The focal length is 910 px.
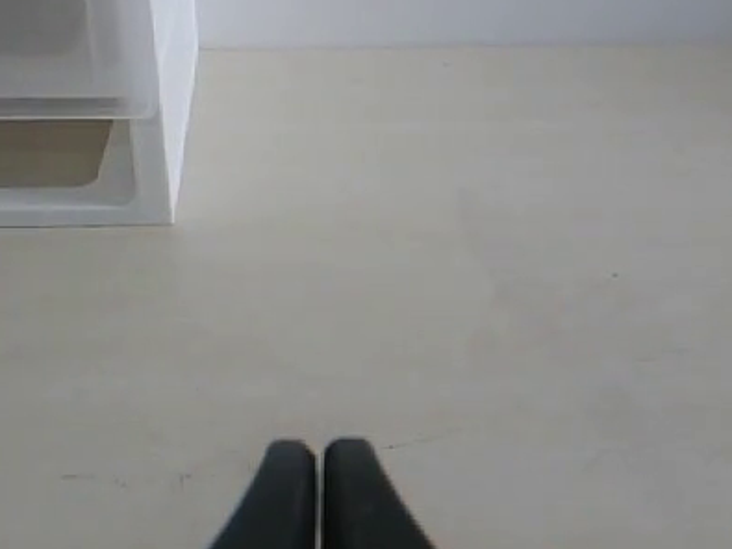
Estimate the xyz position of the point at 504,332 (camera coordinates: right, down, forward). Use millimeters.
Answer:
(61, 26, 406)

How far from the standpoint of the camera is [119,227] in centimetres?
46.2

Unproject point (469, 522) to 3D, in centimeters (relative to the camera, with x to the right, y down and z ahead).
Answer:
(3.6, 8.6, 32.1)

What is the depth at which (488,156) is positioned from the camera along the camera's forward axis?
537 mm

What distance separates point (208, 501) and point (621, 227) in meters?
0.269

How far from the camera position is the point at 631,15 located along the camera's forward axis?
665mm

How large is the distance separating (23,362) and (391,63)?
36.0cm

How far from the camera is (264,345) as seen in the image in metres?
0.392

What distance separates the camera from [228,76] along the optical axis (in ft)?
2.014

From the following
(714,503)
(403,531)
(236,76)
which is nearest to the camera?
(403,531)

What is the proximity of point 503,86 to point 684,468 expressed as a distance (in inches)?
13.31

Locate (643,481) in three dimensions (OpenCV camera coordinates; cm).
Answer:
(10.1, 7.5, 33.9)

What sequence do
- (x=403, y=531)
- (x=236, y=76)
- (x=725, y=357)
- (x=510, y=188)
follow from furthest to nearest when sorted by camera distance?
1. (x=236, y=76)
2. (x=510, y=188)
3. (x=725, y=357)
4. (x=403, y=531)

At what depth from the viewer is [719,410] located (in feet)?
1.220

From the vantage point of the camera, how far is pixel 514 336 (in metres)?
0.405

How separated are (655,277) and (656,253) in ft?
0.071

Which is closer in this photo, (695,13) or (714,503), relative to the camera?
(714,503)

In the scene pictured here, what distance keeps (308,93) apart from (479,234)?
0.613 feet

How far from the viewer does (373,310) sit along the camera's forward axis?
0.416m

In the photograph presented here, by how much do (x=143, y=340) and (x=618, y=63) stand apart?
420 mm

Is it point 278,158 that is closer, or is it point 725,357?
point 725,357

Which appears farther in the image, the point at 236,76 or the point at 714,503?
the point at 236,76

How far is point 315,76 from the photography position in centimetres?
61.9
